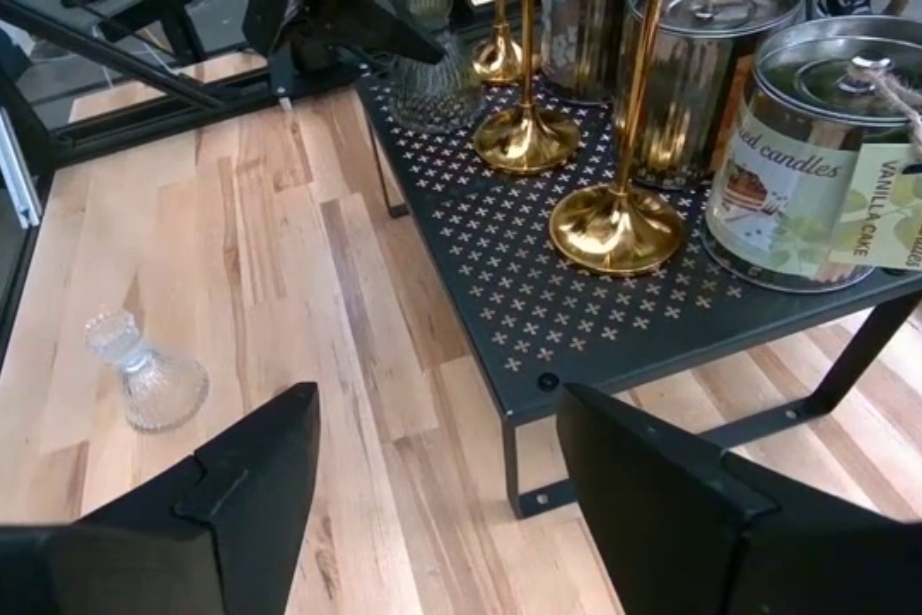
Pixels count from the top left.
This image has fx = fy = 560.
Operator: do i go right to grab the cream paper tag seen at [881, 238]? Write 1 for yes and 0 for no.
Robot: 1
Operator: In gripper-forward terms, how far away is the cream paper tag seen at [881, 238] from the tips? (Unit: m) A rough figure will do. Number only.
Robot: 0.11
